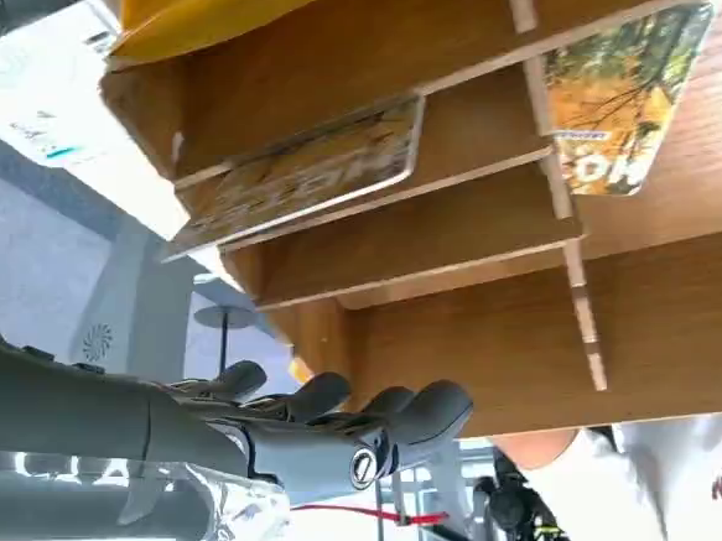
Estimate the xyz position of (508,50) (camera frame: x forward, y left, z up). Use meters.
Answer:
(0.120, -0.032, 0.048)

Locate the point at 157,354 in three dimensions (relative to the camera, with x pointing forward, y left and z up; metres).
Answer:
(1.281, 0.504, -0.209)

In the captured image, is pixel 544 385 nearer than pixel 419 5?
No

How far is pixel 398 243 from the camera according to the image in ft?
0.554

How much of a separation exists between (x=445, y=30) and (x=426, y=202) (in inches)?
2.17

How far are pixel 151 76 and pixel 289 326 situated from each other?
0.312 ft

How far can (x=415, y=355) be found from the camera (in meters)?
0.228

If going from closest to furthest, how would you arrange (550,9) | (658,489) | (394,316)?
1. (550,9)
2. (394,316)
3. (658,489)

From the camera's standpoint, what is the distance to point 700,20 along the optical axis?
0.517 ft

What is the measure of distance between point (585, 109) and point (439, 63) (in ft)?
0.237

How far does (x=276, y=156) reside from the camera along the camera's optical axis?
13.6 cm

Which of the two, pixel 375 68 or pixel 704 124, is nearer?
pixel 375 68

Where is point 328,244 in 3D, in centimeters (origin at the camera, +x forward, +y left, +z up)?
(17.9, 1.1, 0.9)

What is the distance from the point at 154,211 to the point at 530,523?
1.825m

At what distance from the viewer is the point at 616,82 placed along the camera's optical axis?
0.170 meters

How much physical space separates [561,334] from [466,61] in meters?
0.125

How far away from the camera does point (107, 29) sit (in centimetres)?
15.8

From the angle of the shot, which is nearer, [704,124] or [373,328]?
[704,124]

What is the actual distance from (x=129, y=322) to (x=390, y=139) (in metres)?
1.257

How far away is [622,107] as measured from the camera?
0.176 metres

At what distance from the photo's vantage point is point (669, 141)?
7.22 inches

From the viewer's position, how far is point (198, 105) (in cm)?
15.6

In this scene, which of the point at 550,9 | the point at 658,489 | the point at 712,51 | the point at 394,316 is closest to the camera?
the point at 550,9
